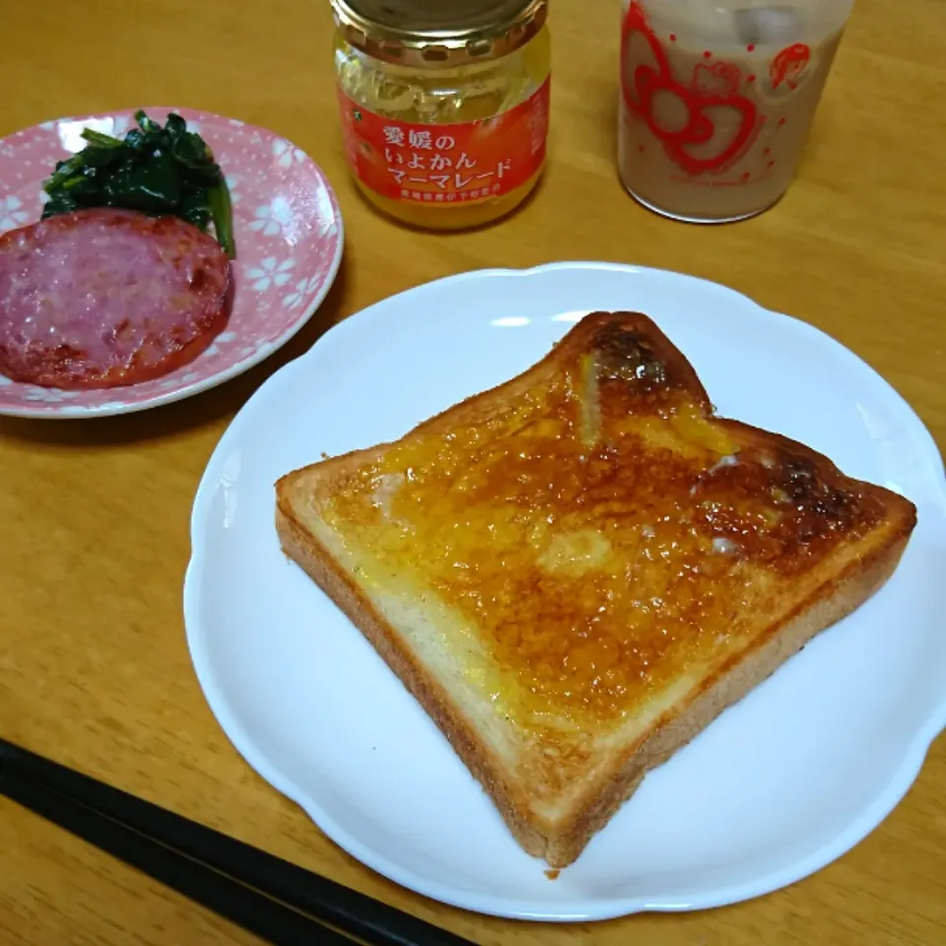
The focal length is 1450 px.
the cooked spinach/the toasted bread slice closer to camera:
toasted bread slice
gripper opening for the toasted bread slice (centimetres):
10.7
